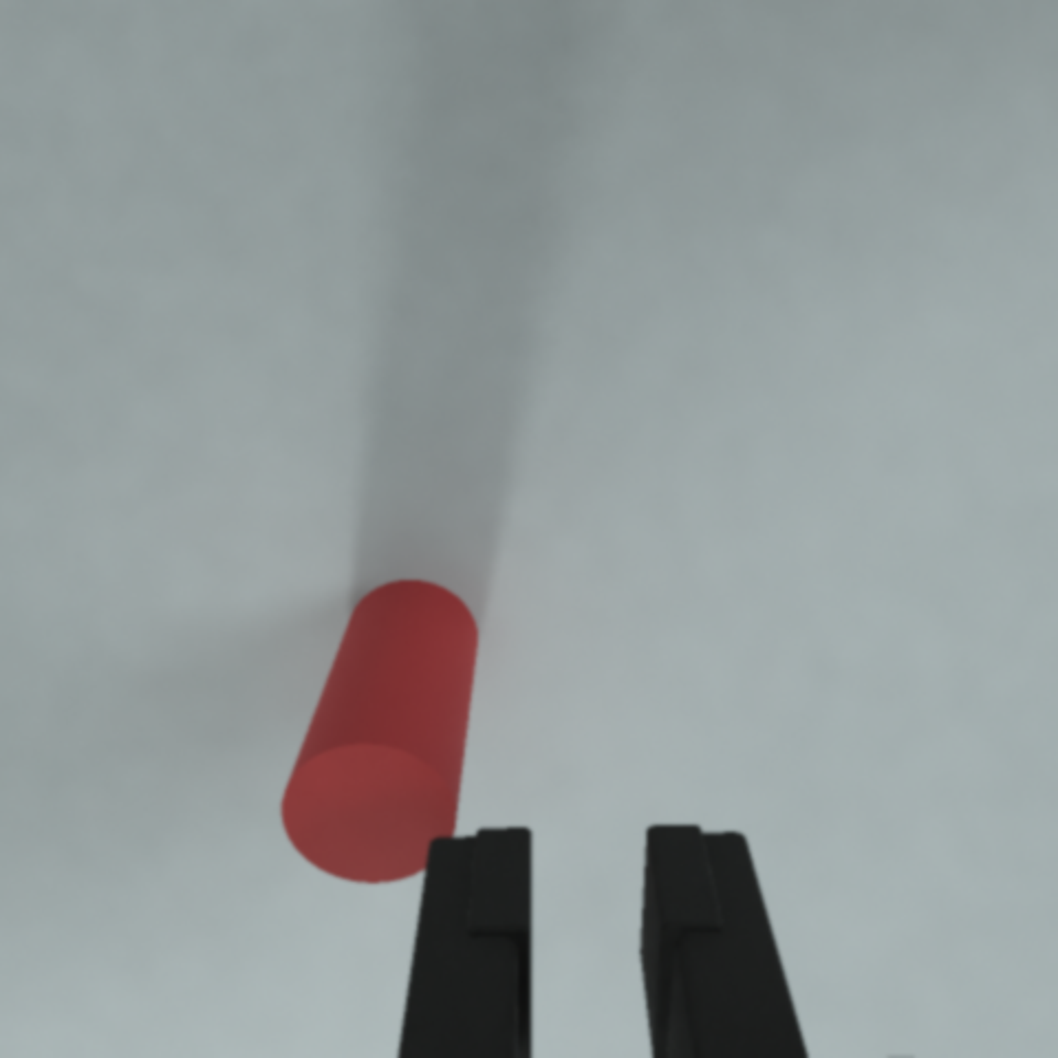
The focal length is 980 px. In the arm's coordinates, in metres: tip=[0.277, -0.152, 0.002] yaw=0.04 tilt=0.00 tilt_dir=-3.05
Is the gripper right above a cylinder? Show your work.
Cylinder: pixel (386, 737)
Going straight down, the gripper lands at: (573, 646)
Error right in the picture ≈ -0.032 m
Error up in the picture ≈ 0.016 m, ignoring height (the point only appears below the landing spot because of the viewpoint)
Picture right, in the arm's axes = (cos(yaw), sin(yaw)) = (cos(0.04), sin(0.04)) = (0.999, 0.040)
Picture up, in the arm's axes = (-sin(yaw), cos(yaw)) = (-0.040, 0.999)
Move = error right * picture right + error up * picture up = -0.032 * (0.999, 0.040) + 0.016 * (-0.040, 0.999) = (-0.033, 0.015) m
New position = tip + move = (0.277, -0.152) + (-0.033, 0.015) = (0.244, -0.137) m
Length of the move = sqrt((-0.033)^2 + 0.015^2) = 0.036 m
Lined up (within 0.02 m)? 0.036 >= 0.02, so no
